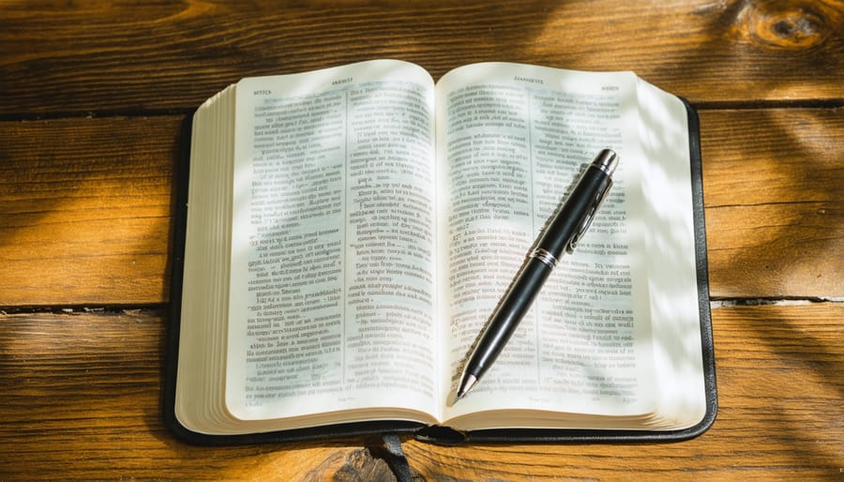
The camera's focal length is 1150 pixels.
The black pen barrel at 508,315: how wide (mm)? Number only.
12
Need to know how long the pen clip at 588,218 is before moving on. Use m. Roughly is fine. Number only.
0.04
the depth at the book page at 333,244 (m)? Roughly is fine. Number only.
0.53
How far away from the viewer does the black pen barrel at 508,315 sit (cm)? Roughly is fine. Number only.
52
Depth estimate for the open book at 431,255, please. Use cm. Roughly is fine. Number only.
54
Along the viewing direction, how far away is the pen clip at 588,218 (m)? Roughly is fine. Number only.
0.54
